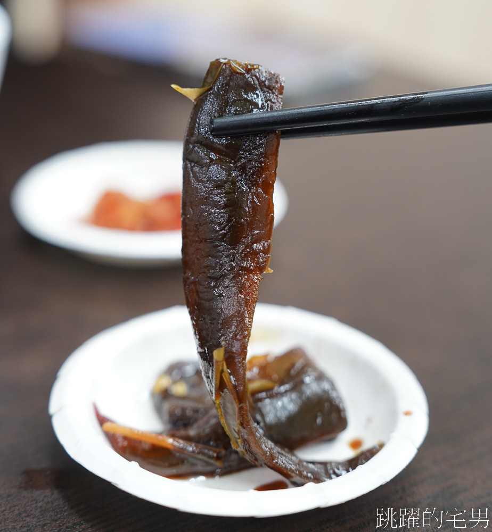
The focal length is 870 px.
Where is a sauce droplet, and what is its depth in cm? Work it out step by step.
Pixel: (272, 485)
Opposite edges: (254, 489), (287, 483)
Apparent span = √((287 − 254)² + (489 − 483)²) = 34 px
Real span ≈ 1.0 cm
Distance from the camera = focal length × real span / apparent span = 870 × 1.0 / 34 = 25.6 cm
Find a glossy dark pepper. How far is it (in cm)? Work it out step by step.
Pixel: (232, 251)
Opposite edges: (220, 59), (252, 462)
Apparent span = √((252 − 220)² + (462 − 59)²) = 404 px
Real span ≈ 11.6 cm
Distance from the camera = focal length × real span / apparent span = 870 × 11.6 / 404 = 25.0 cm
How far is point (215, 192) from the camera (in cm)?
24.9
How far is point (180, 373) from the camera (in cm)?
30.4
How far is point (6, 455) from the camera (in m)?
0.281
